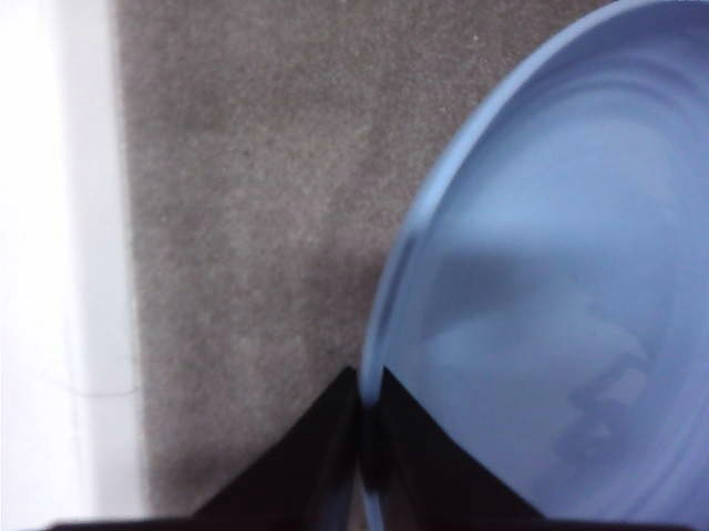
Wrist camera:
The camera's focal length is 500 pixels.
In the actual world, pixel (372, 227) is how far from pixel (440, 366), in metres? Tell me briefly.
Answer: A string stretched from pixel (372, 227) to pixel (440, 366) would measure 0.052 meters.
how far apart pixel (666, 123) and pixel (176, 355)
Use metres. Tell me briefly.
Answer: As the crow flies, pixel (666, 123) to pixel (176, 355) is 0.165 meters.
I'd like to know which is nearer the camera: pixel (440, 366) or pixel (372, 227). Tell me briefly.
Answer: Looking at pixel (440, 366) and pixel (372, 227), the camera sits closer to pixel (440, 366).
What's the depth of pixel (121, 308) in this frame, in metres? Tell me briefly.
Answer: The camera is separated from pixel (121, 308) by 0.155 meters.
From the camera, how far is pixel (14, 24), in metres? Tell me briefly.
Answer: Pixel (14, 24) lies at roughly 0.141 meters from the camera.
If I'm looking through this camera, how far away is pixel (180, 40), in metres? Tell me briefly.
Answer: The camera sees pixel (180, 40) at a depth of 0.150 meters.
Please tell me the depth of pixel (176, 355) as seen from the camera. Use metres. Tell me briefly.
Answer: Pixel (176, 355) lies at roughly 0.160 meters from the camera.
